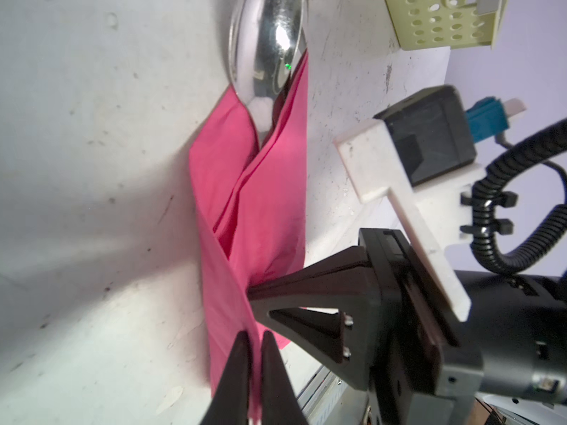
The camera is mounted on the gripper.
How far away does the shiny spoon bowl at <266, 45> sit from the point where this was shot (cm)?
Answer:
10.8
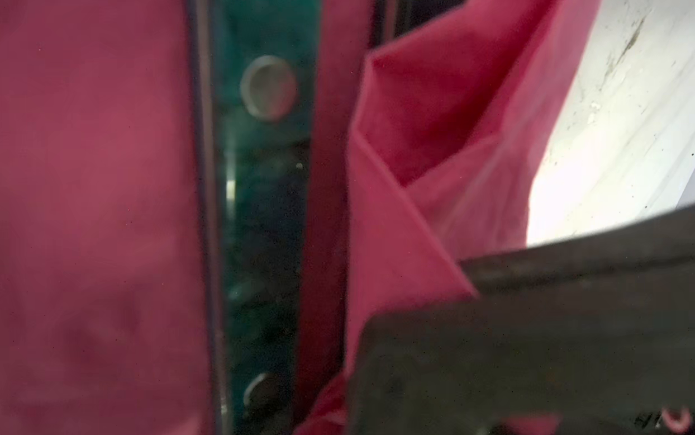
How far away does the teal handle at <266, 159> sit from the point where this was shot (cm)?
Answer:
4.7
